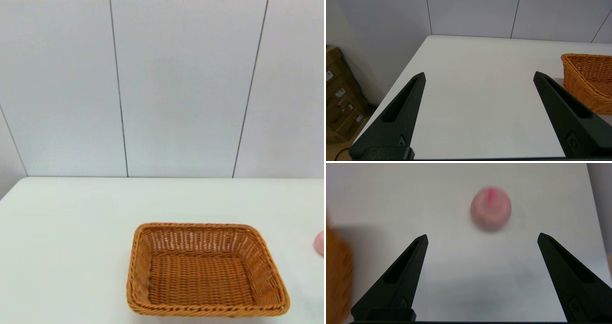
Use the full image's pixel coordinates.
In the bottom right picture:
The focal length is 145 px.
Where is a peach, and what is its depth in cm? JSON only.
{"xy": [490, 207], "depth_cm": 20.9}
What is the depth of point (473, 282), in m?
0.231
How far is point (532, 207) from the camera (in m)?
0.268
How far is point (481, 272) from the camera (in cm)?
23.5
